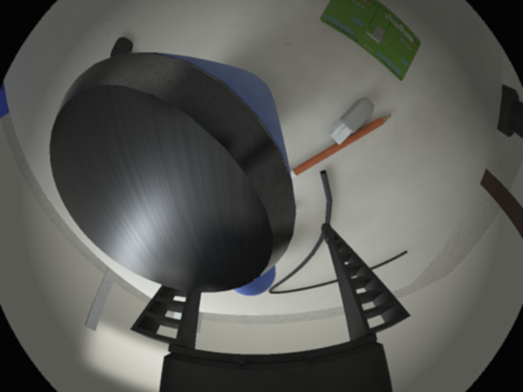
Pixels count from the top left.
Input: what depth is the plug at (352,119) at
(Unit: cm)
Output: Looks like 11 cm.
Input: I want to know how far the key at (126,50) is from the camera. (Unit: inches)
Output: That's 3 in.
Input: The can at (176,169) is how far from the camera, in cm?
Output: Estimated at 2 cm.
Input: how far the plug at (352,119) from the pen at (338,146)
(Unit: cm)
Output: roughly 3 cm
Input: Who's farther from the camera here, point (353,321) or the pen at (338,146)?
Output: The pen at (338,146) is further away.
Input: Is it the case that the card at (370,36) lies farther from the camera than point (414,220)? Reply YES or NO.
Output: NO
